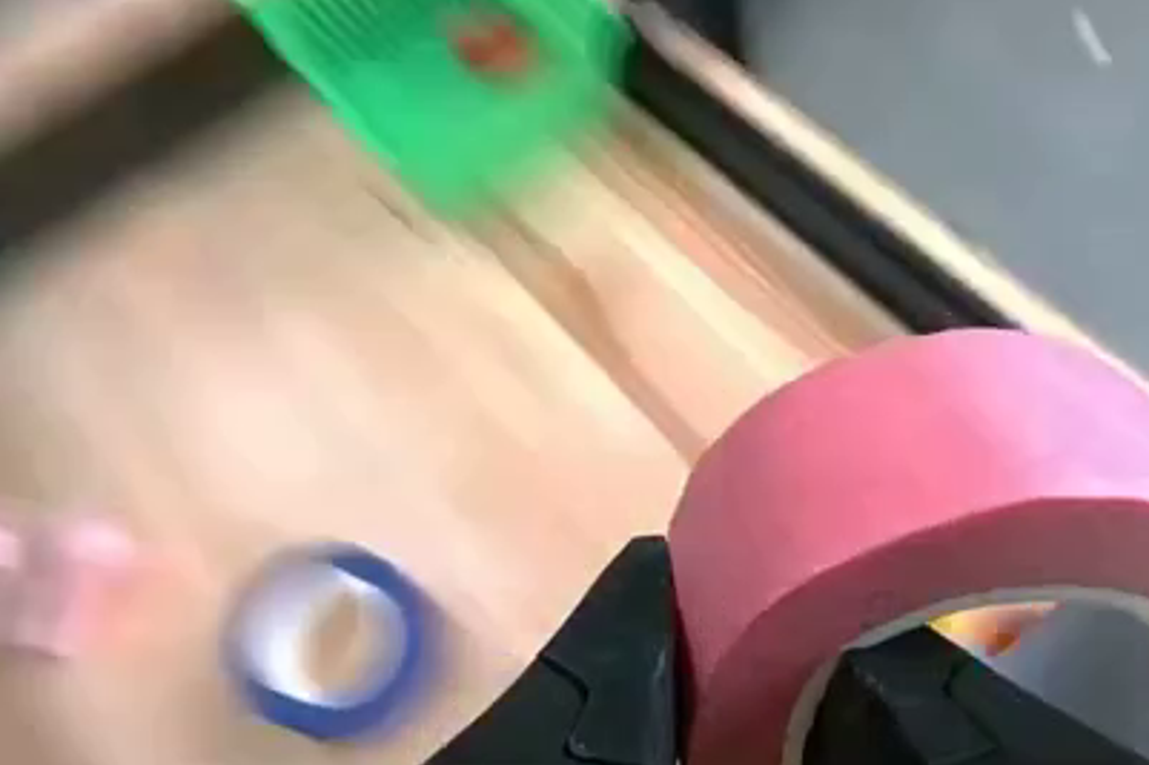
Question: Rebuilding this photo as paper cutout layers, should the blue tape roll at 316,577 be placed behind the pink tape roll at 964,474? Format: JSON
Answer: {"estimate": "yes"}

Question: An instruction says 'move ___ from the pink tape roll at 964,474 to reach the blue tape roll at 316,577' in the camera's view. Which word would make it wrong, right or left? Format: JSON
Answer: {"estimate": "right"}

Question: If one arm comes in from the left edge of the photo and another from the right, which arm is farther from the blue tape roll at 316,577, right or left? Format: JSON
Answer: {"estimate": "right"}

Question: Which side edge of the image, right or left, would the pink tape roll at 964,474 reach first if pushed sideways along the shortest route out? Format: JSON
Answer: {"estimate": "right"}

